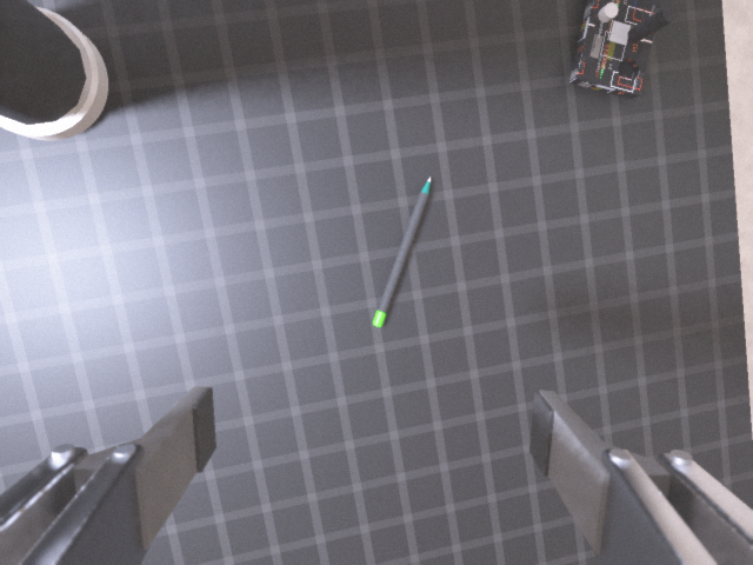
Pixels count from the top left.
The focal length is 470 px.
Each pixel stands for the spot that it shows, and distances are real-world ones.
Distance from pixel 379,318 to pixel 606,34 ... 30.5 cm
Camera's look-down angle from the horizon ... 81 degrees
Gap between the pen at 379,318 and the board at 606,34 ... 14.8 cm
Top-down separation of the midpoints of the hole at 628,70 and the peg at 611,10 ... 4.9 cm
